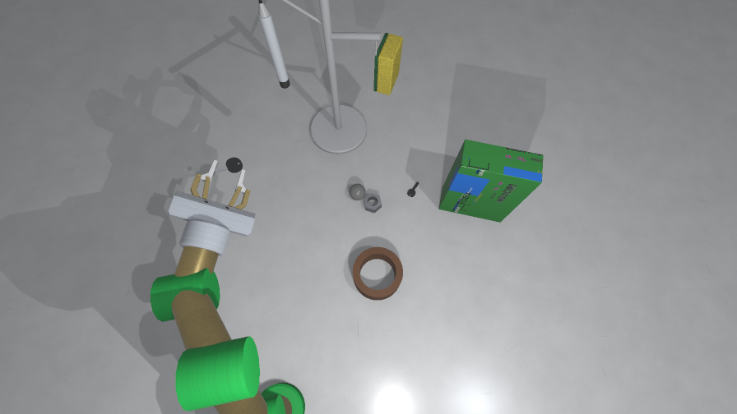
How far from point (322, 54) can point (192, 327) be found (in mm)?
820

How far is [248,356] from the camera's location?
0.43m

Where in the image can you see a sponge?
(387,63)

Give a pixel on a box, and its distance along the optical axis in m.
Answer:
(490, 181), 0.676 m

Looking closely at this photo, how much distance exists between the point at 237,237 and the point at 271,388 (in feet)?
1.08

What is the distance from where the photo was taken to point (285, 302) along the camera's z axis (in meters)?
0.76

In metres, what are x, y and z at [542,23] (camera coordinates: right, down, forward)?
(0.524, -0.554, 1.079)

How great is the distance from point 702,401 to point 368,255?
2.339ft

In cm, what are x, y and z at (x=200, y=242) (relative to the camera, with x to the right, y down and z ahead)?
(-25.9, 5.5, 55.2)

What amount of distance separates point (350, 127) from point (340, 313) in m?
0.46

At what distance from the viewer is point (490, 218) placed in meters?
0.83

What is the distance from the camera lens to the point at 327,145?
895 millimetres

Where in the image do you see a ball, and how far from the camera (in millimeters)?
(357, 191), 821 millimeters

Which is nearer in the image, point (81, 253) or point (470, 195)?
point (470, 195)

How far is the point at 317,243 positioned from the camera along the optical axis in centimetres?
81.4

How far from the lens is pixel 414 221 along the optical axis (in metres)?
0.84

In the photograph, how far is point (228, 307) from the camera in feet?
2.49

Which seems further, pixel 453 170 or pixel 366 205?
pixel 366 205

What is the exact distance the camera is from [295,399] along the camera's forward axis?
66.5 cm

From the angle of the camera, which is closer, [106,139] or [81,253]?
[81,253]
